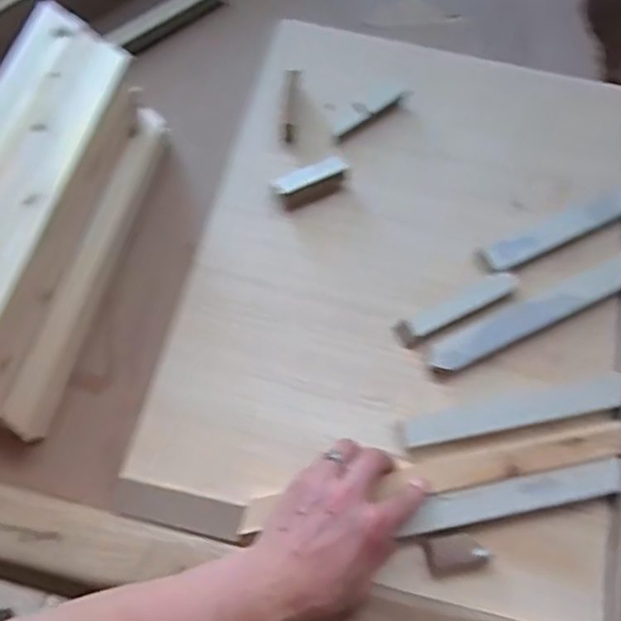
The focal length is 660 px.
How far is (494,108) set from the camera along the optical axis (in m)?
0.804

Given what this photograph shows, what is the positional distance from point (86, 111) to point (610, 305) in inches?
21.08

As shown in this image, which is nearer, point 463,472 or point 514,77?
point 463,472

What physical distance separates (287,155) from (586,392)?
1.260ft

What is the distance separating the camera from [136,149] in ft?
2.204

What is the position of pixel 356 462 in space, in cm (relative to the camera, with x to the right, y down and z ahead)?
(3.7, 12.1, 52.5)

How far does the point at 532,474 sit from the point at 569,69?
1.728 feet

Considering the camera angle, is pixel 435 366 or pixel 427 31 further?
pixel 427 31

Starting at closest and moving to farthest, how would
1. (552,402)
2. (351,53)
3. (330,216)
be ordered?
(552,402)
(330,216)
(351,53)

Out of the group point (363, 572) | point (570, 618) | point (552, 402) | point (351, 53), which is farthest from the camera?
point (351, 53)

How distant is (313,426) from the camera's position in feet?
1.972

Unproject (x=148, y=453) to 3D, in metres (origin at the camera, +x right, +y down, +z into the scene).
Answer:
(-0.143, 0.126, 0.580)

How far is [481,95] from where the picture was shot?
0.802 m

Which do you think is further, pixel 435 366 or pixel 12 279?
pixel 435 366

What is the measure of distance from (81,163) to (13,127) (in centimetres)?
7.0

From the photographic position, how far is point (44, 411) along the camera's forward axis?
0.587 m

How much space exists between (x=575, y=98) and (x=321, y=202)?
336 mm

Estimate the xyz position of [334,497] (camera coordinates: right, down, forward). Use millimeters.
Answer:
(18, 138, 486)

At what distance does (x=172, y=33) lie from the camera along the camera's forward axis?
0.767 m

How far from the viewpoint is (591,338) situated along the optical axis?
0.641 meters

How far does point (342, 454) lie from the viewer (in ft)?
1.746

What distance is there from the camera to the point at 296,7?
82.6 centimetres

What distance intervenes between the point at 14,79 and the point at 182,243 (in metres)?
0.223
